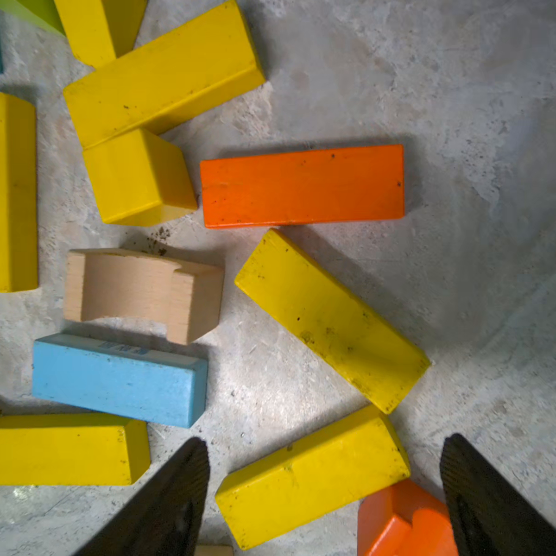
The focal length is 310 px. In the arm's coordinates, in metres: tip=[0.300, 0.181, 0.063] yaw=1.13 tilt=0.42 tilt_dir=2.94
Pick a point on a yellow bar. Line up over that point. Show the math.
Yellow bar: at (382, 363)
Where the gripper would land: (328, 376)
Offset right in the image ~ 0.024 m
Offset up in the image ~ 0.012 m
Image right, in the arm's axes = (cos(yaw), sin(yaw)) = (cos(1.13), sin(1.13)) = (0.427, 0.904)
Image up, in the arm's axes = (-sin(yaw), cos(yaw)) = (-0.904, 0.427)
Move = offset right * image right + offset up * image up = 0.024 * (0.427, 0.904) + 0.012 * (-0.904, 0.427) = (-0.001, 0.027) m
New position = tip + move = (0.300, 0.181) + (-0.001, 0.027) = (0.299, 0.208) m
Distance to move = sqrt((-0.001)**2 + 0.027**2) = 0.027 m
Lined up to begin with (within 0.02 m)? 0.027 >= 0.02, so no
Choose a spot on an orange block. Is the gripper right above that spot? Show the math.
Orange block: at (338, 184)
Where the gripper would land: (328, 376)
Offset right in the image ~ 0.004 m
Offset up in the image ~ 0.085 m
Image right, in the arm's axes = (cos(yaw), sin(yaw)) = (cos(1.13), sin(1.13)) = (0.427, 0.904)
Image up, in the arm's axes = (-sin(yaw), cos(yaw)) = (-0.904, 0.427)
Move = offset right * image right + offset up * image up = 0.004 * (0.427, 0.904) + 0.085 * (-0.904, 0.427) = (-0.075, 0.040) m
New position = tip + move = (0.300, 0.181) + (-0.075, 0.040) = (0.225, 0.221) m
Distance to move = sqrt((-0.075)**2 + 0.040**2) = 0.085 m
Lined up (within 0.02 m)? 0.085 >= 0.02, so no
